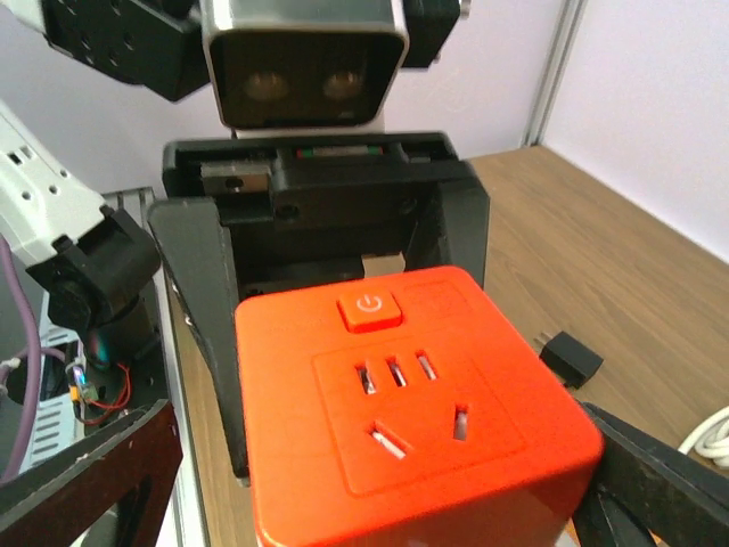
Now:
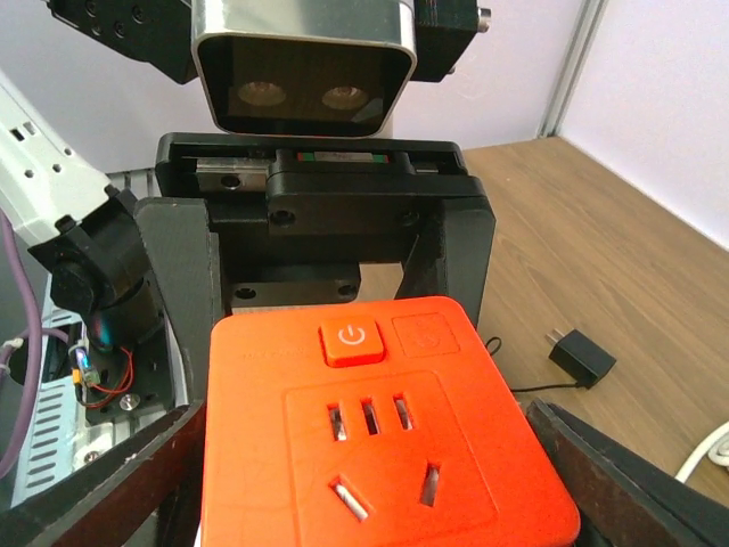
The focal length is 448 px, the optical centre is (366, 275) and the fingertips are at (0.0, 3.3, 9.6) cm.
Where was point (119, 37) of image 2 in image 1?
[113, 64]
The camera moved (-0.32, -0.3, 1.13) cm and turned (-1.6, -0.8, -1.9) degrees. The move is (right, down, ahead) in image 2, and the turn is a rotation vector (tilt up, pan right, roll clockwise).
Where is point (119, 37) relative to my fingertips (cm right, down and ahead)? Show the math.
Same point in image 1: (113, 64)
Lens distortion: small
Corrected for the turn = (113, 64) rotated by (1.6, 0.8, 1.9) degrees = (125, 42)
Disparity in x = 125 - 119 = 6 px, too small to triangulate
Estimated depth: about 18.7 cm
Right of the camera: about -10.5 cm
Down from the camera: about -10.1 cm
Offset = (right, down, depth) - fingertips = (-10.5, -10.1, 18.7) - (0.0, 3.3, 9.6) = (-10.5, -13.4, 9.1) cm
If I closed now, would that point be between the fingertips? no
